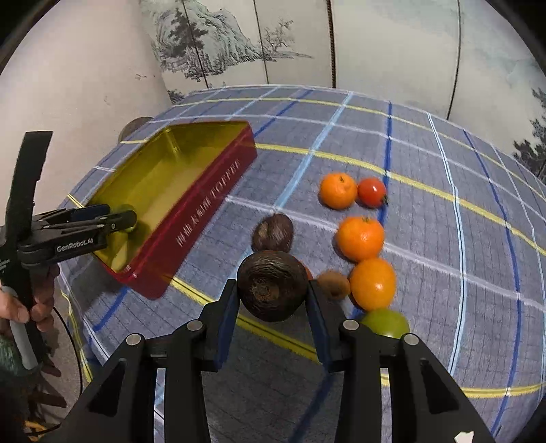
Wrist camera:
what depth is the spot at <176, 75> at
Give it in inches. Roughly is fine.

46 in

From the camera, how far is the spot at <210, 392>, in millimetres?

117 mm

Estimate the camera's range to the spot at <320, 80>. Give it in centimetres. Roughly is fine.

73 cm

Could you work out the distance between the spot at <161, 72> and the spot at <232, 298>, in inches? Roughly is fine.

80 in

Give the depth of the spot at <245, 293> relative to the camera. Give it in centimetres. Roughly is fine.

11 cm

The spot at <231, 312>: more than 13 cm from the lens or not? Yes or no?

no

